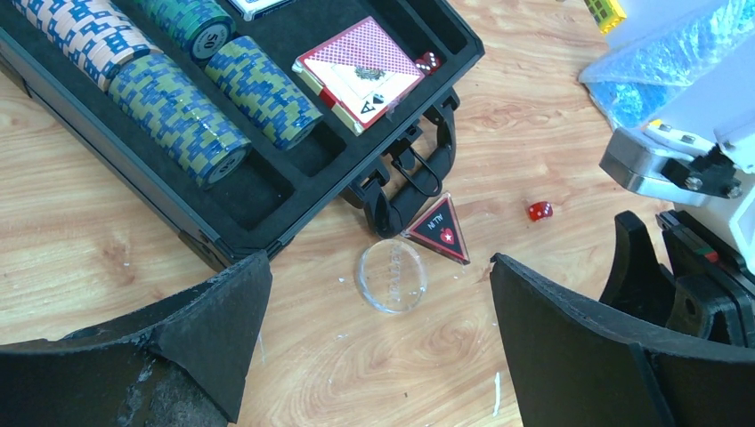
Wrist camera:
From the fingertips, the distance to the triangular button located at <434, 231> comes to nineteen centimetres.
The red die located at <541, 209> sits thirty centimetres from the gripper's fingertips.
